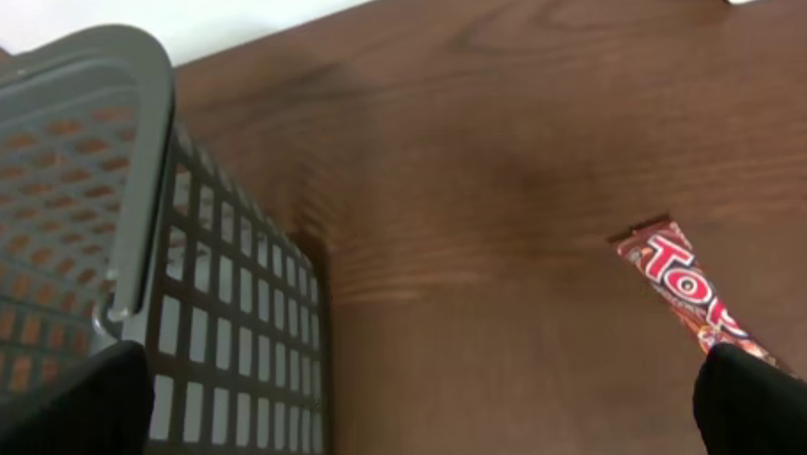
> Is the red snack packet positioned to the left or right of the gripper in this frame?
Right
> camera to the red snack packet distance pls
Roughly 425 mm
